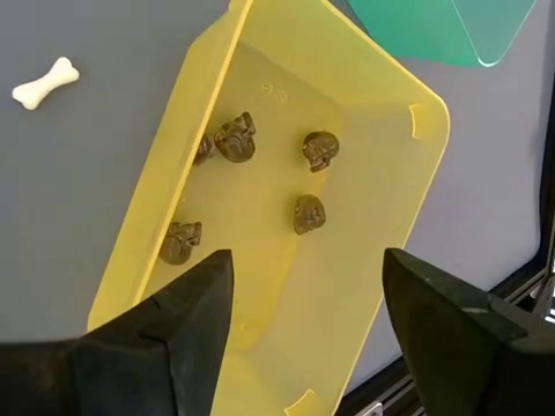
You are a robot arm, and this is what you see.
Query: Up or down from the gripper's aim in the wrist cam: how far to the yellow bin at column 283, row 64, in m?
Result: 0.057 m up
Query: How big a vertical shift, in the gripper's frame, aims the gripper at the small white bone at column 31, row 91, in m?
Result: 0.047 m up
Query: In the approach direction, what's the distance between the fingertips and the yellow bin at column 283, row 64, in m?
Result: 0.119 m
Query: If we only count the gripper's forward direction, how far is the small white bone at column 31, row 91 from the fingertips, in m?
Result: 0.056 m
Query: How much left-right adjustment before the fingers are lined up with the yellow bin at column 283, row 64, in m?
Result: 0.007 m left
